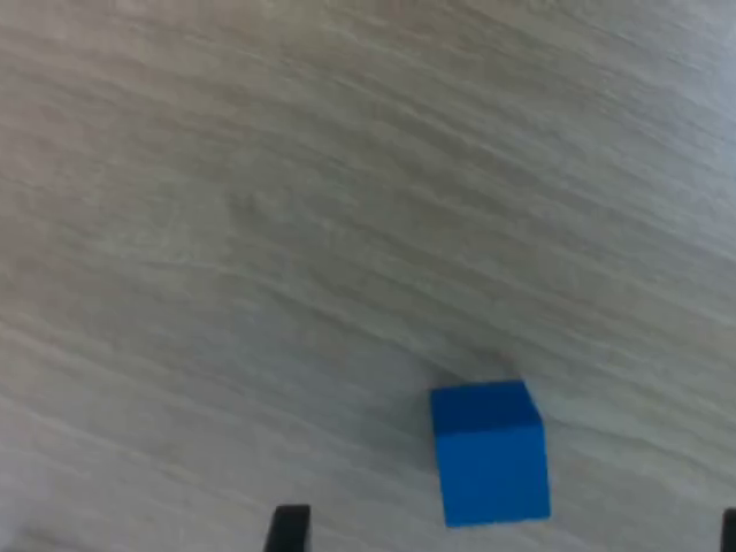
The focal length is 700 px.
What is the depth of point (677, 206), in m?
0.174
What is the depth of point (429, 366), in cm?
18.7
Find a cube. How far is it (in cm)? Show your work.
Position in the image: (489, 430)
Edges: (484, 384), (498, 521)
Size in the image = sqrt((498 - 484)^2 + (521 - 384)^2) = 138 px
Real size ≈ 3.4 cm
Depth = focal length * real size / size in the image = 700 * 3.4 / 138 = 17.2 cm
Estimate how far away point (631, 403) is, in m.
0.190
